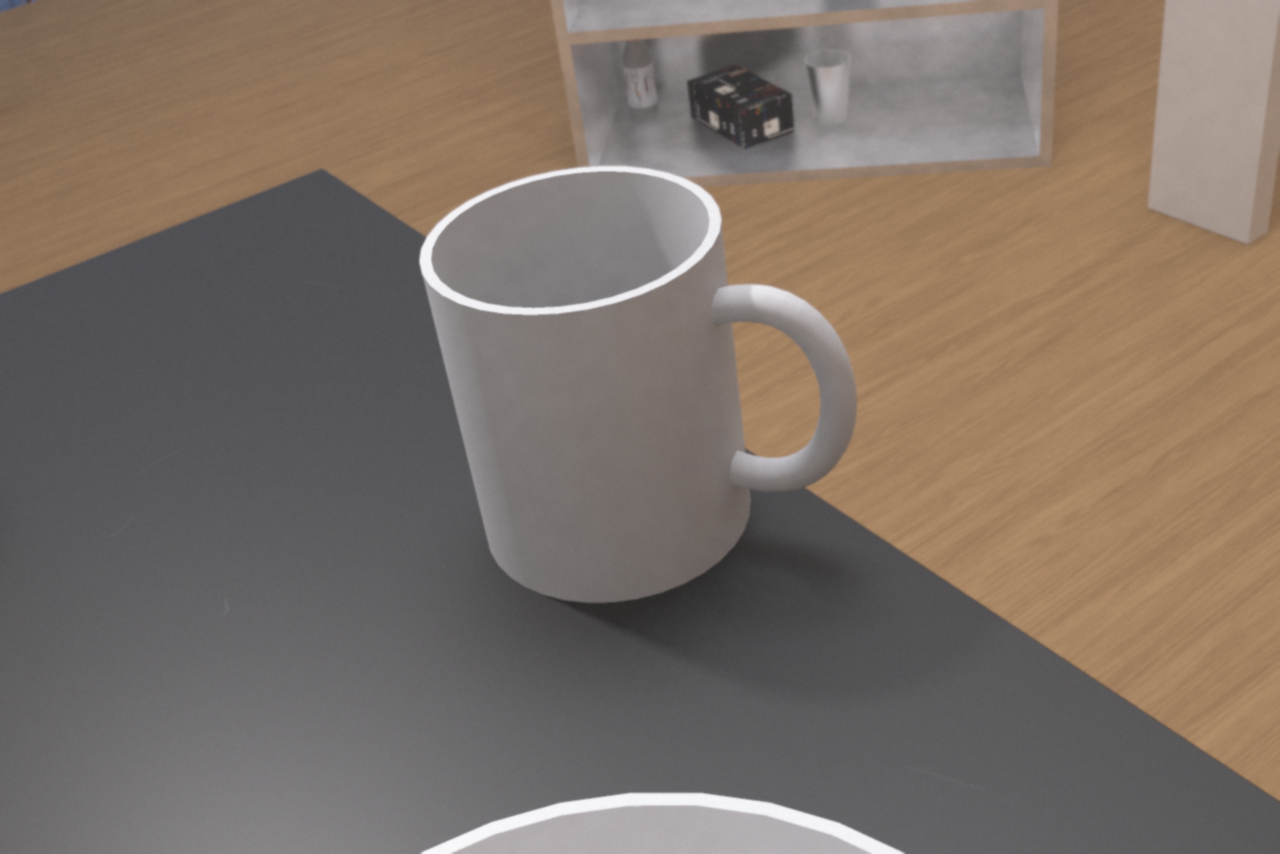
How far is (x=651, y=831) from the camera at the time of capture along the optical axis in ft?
0.954

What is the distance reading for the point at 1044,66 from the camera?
1.983 meters

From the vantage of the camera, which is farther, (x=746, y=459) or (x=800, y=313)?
(x=746, y=459)

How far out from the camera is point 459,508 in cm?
46.0

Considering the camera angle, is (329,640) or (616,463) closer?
(616,463)

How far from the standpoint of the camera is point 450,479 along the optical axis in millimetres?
473

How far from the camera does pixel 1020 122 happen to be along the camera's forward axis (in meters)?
2.157

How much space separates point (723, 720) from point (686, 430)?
78 millimetres

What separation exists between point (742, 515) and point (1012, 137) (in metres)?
1.824

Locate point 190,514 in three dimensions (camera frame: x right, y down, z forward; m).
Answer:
(-0.148, 0.029, 0.476)

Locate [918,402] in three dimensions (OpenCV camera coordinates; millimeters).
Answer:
(317, -28, 1643)

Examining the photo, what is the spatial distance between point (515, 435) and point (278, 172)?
213.2 cm

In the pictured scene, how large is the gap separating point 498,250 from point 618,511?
0.293ft

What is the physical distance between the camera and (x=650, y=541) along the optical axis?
404mm

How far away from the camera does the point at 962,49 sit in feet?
7.513

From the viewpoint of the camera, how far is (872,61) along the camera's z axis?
2320 mm

